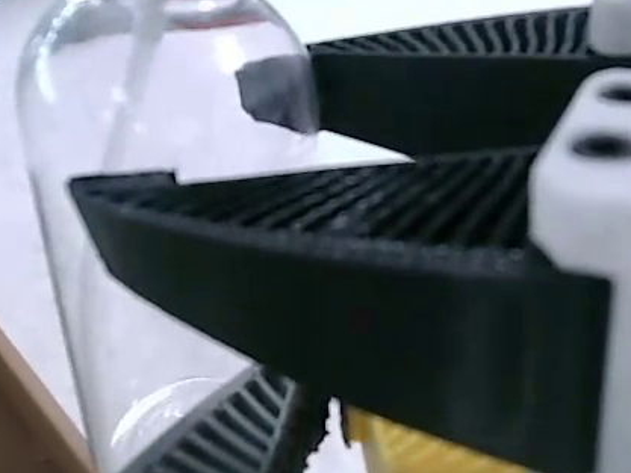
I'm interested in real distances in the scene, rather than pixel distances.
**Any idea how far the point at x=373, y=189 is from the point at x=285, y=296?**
1.6 cm

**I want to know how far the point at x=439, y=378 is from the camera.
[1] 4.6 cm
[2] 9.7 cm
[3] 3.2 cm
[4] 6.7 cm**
[4] 6.7 cm

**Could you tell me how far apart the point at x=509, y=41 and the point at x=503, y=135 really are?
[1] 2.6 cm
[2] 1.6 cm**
[2] 1.6 cm

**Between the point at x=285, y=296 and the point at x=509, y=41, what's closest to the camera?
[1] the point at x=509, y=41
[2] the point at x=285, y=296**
[2] the point at x=285, y=296

